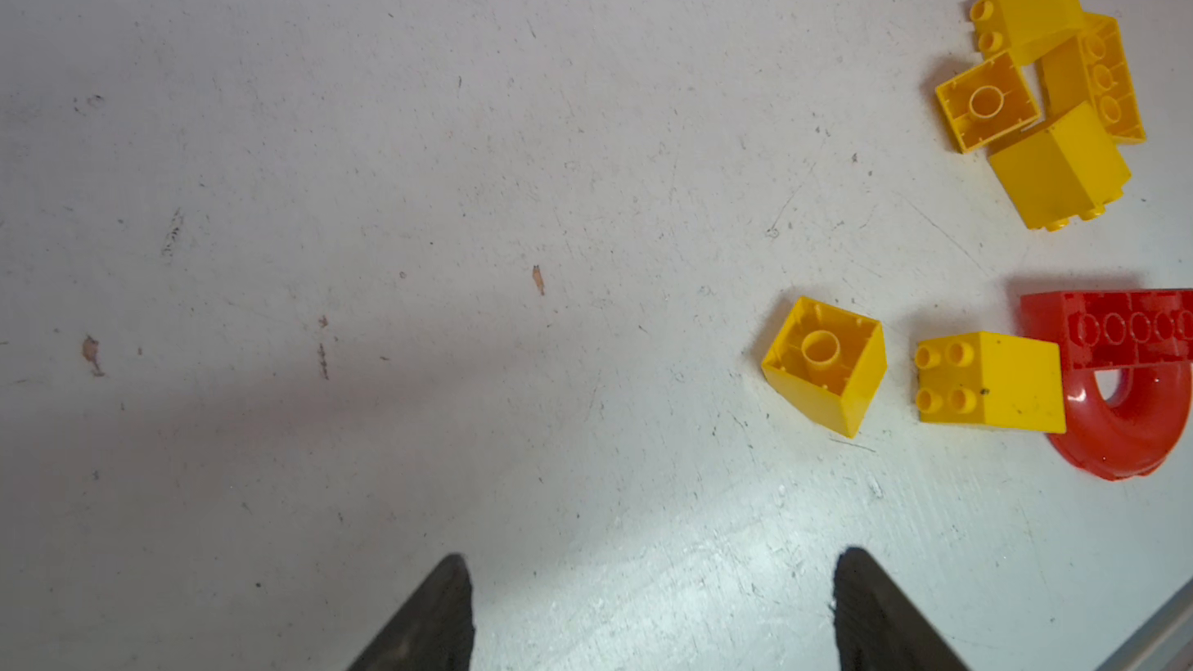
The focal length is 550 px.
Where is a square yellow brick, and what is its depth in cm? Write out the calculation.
Pixel: (988, 376)
Edge pixels: (988, 424), (996, 334)
Size in the image = sqrt((996 - 988)**2 + (424 - 334)**2) = 90 px
Real size ~ 3.1 cm
Distance = focal length * real size / size in the image = 550 * 3.1 / 90 = 18.9 cm
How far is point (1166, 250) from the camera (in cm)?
29.1
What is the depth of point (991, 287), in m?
0.249
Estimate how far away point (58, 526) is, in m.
0.142
